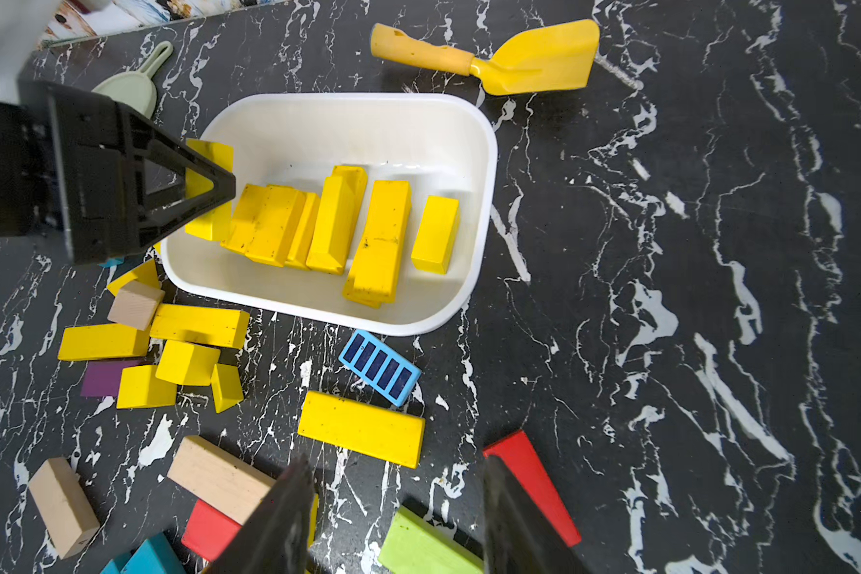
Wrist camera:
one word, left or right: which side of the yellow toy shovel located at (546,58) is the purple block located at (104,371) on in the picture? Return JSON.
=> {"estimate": "left"}
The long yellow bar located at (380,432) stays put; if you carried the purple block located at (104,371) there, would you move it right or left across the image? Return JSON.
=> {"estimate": "right"}
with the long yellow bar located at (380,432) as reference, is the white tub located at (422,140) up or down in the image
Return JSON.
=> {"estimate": "up"}
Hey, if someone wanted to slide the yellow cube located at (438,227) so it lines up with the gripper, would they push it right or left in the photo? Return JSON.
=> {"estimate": "left"}
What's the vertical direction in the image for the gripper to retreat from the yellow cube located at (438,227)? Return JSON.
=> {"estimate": "down"}
